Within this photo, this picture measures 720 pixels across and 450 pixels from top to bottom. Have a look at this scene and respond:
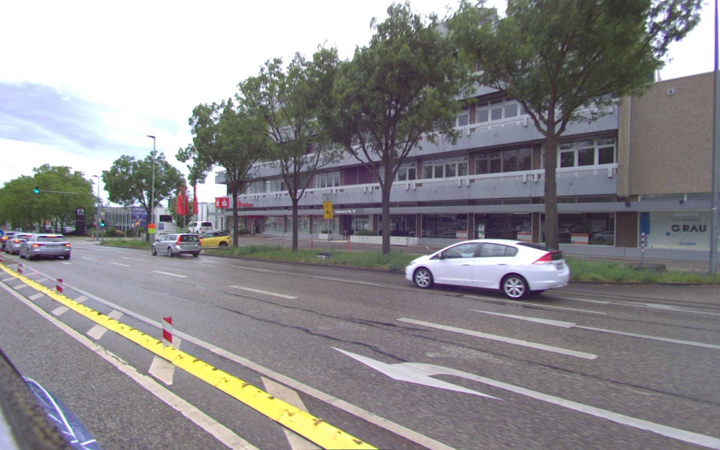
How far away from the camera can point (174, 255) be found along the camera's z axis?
23.4 m

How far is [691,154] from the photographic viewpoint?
21.2 m

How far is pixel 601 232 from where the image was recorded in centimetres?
3836

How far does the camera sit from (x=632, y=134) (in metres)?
23.0

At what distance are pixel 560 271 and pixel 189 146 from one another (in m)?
22.8

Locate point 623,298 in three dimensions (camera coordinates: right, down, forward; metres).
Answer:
(6.83, 1.85, 9.49)

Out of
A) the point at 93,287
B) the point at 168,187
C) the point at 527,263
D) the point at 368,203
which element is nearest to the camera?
the point at 527,263

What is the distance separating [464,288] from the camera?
994 centimetres

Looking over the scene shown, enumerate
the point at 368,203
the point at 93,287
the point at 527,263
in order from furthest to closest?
the point at 368,203
the point at 93,287
the point at 527,263

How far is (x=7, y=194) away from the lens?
72656 mm

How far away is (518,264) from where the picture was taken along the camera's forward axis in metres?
8.82

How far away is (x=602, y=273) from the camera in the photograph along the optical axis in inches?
312

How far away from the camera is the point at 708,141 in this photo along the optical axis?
20642 mm

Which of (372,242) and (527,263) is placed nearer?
(527,263)

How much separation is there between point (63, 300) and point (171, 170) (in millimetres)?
37668

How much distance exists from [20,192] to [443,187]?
84.0 meters

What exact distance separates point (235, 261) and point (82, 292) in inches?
536

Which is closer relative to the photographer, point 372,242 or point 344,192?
point 372,242

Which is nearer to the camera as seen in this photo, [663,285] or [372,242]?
[663,285]

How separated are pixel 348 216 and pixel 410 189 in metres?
7.31

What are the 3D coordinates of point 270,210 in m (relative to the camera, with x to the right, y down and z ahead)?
(-11.21, -1.63, 49.71)

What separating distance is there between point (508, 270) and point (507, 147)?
2170 centimetres

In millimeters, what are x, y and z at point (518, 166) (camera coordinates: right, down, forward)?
(14541, -4936, 33199)
